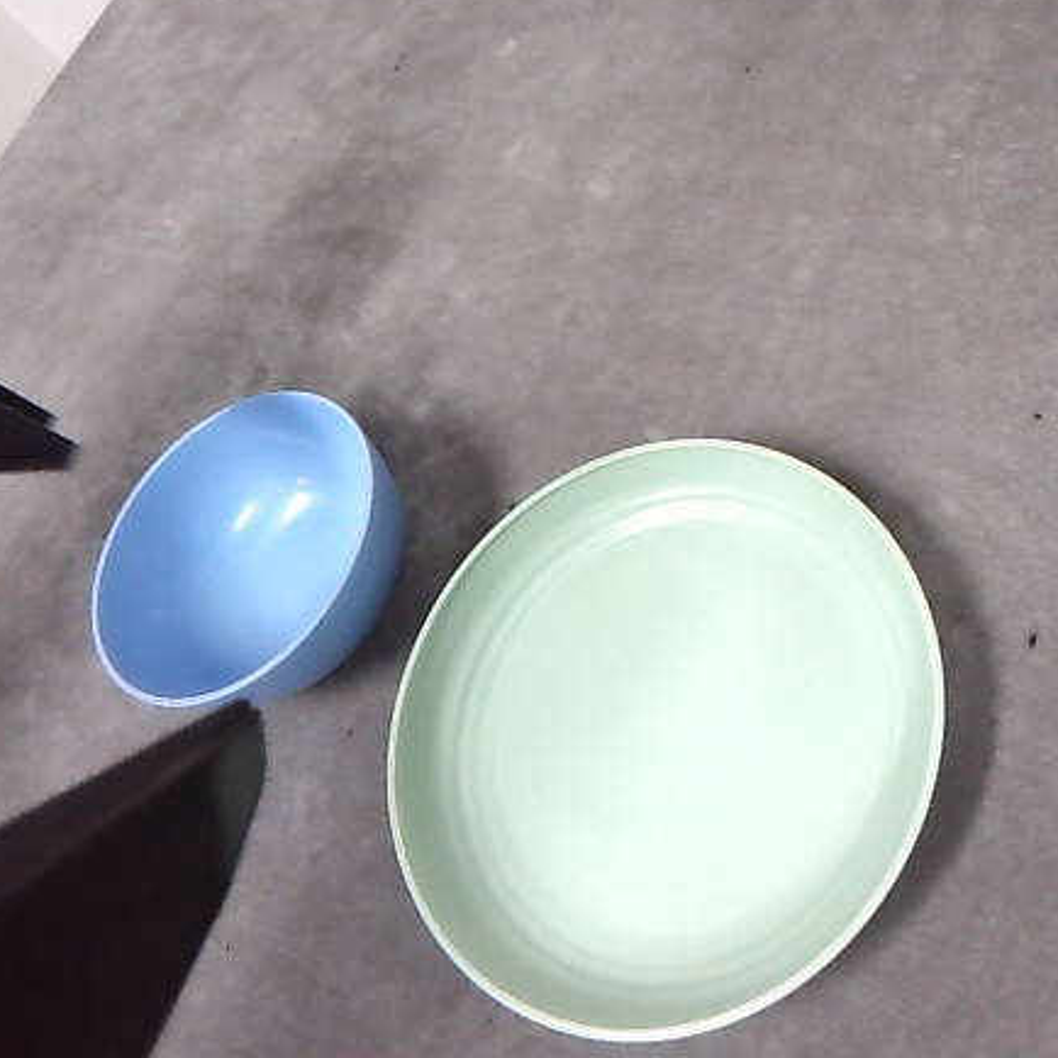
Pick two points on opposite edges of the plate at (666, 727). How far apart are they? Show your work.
Real span: about 19.0 cm
Opposite edges: (391, 741), (939, 741)
Span in pixels = 939 - 391 = 548 px
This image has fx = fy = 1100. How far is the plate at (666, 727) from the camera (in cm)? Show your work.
Depth = focal length * real span / span in pixels = 1100 * 19.0 / 548 = 38.1 cm
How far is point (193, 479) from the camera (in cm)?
47.8
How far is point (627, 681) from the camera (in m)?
0.395
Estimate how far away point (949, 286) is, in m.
0.428
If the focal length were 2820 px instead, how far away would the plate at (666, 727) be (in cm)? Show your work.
Depth = focal length * real span / span in pixels = 2820 * 19.0 / 548 = 97.8 cm
